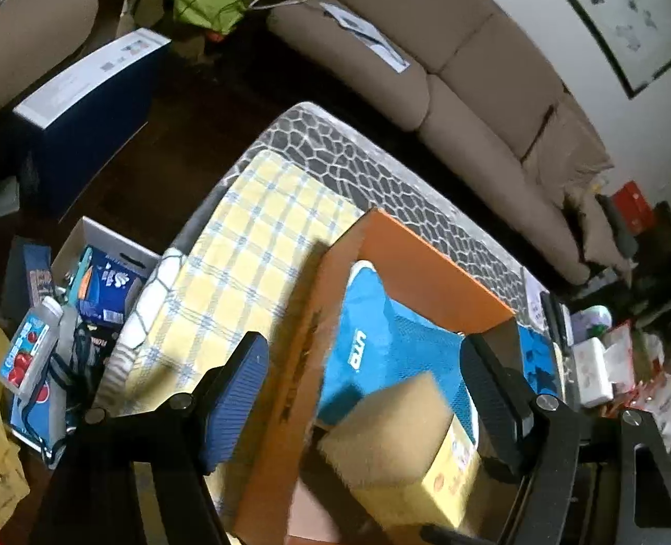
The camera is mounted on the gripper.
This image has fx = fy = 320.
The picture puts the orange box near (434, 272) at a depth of 32.3 cm.
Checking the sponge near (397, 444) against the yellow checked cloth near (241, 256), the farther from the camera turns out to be the yellow checked cloth.
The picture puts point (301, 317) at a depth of 29.3 cm.
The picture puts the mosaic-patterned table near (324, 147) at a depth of 44.1 cm.
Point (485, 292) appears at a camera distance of 33.1 cm.
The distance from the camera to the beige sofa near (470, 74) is 116.2 cm.
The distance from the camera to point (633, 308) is 205.2 cm.
